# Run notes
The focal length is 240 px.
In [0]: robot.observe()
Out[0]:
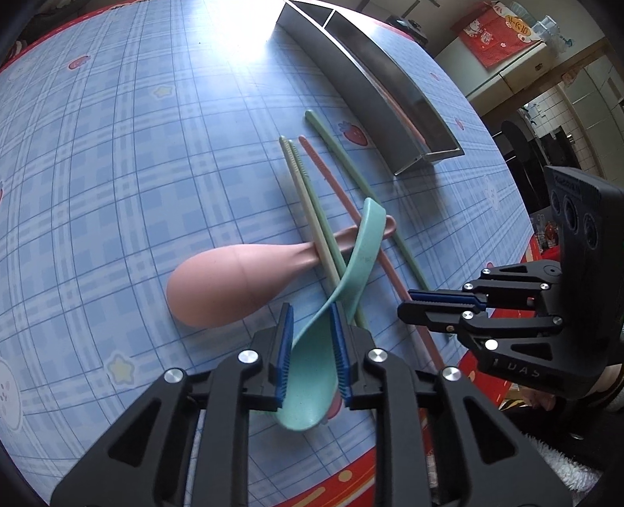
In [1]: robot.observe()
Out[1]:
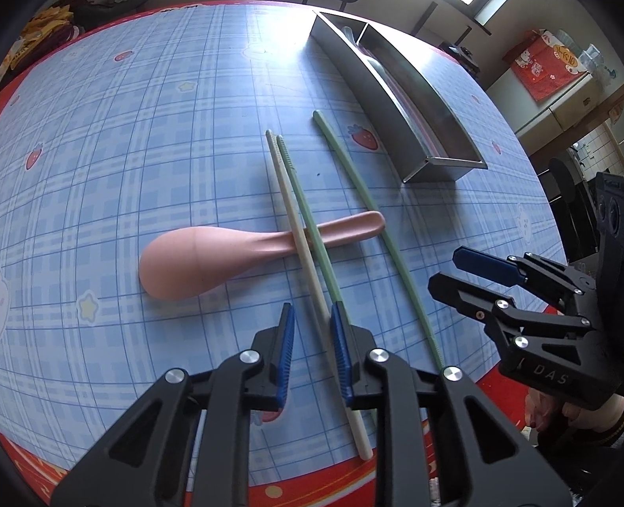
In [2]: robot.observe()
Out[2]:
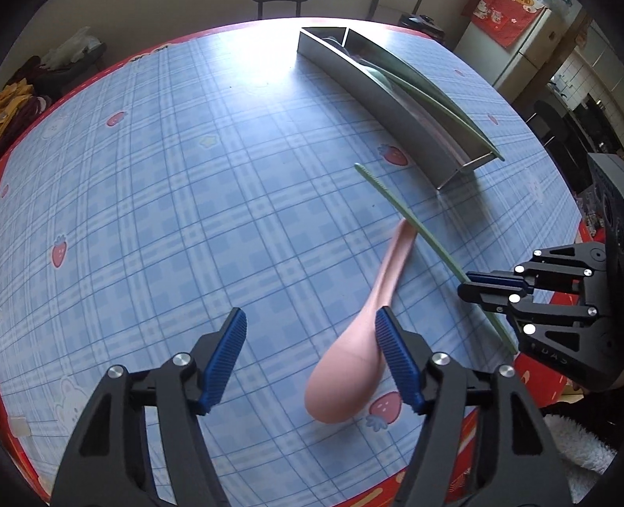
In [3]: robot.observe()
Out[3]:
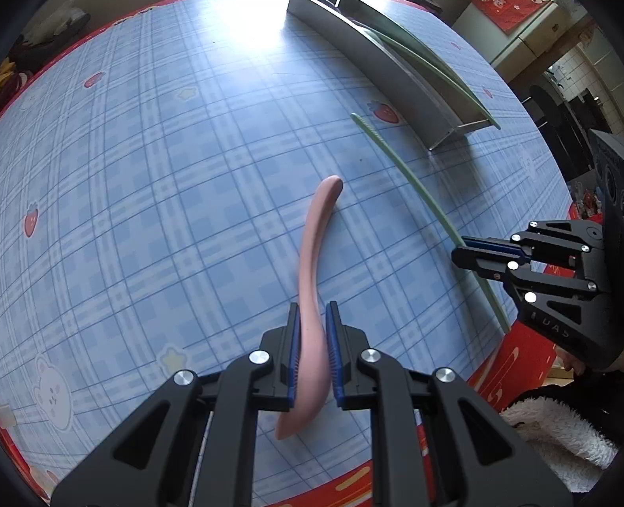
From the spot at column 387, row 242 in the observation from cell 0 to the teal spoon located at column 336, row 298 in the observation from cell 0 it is 78 millimetres.
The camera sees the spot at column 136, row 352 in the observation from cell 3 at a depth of 107 millimetres.
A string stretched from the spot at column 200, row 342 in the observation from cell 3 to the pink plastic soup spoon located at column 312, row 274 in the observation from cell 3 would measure 74 millimetres.
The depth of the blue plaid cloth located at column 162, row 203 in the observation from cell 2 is 158 millimetres.
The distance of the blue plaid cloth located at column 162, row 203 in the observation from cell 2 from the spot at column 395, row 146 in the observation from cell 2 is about 214 millimetres.
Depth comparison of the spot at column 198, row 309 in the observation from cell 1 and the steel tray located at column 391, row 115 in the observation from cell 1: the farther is the steel tray located at column 391, row 115 in the observation from cell 1.
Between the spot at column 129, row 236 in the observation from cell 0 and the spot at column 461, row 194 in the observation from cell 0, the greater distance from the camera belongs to the spot at column 461, row 194 in the observation from cell 0.
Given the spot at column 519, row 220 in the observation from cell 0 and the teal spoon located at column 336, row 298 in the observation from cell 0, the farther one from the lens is the spot at column 519, row 220 in the observation from cell 0.
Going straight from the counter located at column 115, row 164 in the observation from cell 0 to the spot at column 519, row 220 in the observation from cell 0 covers 616 millimetres.
